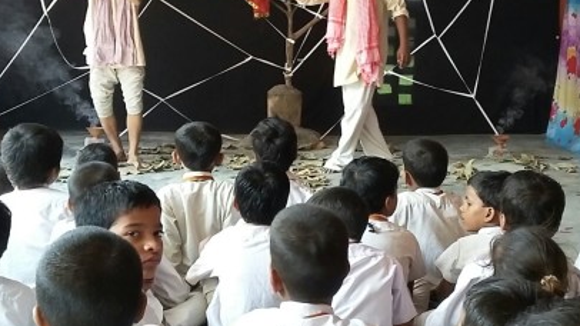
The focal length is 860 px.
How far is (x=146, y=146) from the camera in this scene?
5616 millimetres

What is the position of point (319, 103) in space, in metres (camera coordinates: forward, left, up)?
(6.30, -0.22, 0.43)

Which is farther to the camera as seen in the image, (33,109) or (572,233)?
(33,109)

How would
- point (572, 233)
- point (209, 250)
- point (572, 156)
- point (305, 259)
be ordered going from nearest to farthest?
point (305, 259) → point (209, 250) → point (572, 233) → point (572, 156)

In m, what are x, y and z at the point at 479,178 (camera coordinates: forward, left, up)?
(2.45, -0.54, -0.04)

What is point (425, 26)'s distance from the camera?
6.23 metres

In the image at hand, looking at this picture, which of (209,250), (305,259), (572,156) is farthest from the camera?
(572,156)

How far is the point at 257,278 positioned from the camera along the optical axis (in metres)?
1.97

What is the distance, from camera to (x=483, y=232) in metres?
2.27

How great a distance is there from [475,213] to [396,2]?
97.6 inches

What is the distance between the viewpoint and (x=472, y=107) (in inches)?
251

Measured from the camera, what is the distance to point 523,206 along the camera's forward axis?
7.07 ft

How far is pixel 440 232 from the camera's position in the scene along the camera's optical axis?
8.44 feet

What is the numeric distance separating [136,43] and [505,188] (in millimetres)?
3049

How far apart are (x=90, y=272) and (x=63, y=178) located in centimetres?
319

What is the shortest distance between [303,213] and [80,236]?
1.36 feet

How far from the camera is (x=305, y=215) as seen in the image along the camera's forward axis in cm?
157

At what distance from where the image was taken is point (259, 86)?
6.29m

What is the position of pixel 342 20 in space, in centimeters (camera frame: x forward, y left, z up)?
(480, -29, 80)

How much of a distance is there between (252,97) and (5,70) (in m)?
1.71

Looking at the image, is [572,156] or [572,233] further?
[572,156]

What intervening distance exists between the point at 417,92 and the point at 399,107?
18 cm

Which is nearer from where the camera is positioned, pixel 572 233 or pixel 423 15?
pixel 572 233
